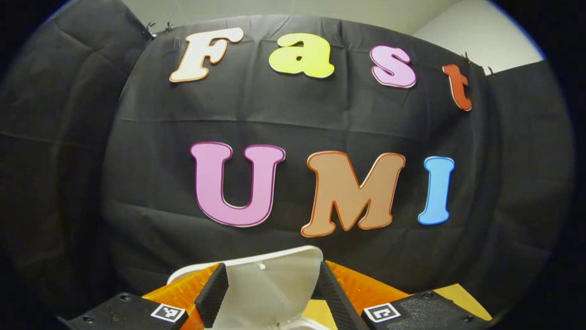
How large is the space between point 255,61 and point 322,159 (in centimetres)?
44.6

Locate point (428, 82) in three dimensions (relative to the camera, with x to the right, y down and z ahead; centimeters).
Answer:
(54.8, -37.1, 58.7)

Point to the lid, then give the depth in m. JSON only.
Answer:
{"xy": [267, 288], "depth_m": 0.174}

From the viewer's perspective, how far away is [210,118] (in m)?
0.587

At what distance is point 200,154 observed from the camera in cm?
58.3

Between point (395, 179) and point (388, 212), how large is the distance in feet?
0.407

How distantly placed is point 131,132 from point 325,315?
3.409ft

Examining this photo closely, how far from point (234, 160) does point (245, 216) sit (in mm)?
201

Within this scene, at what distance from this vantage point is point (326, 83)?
0.596 metres

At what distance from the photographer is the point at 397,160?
23.10 inches

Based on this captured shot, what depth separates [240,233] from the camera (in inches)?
23.14

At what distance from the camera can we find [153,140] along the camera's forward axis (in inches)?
22.87

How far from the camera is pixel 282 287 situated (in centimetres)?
18.6

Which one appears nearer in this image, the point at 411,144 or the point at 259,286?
the point at 259,286

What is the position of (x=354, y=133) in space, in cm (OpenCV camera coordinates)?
(19.2, -11.2, 59.0)

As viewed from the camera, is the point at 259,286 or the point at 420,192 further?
the point at 420,192

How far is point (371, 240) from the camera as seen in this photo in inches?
23.32
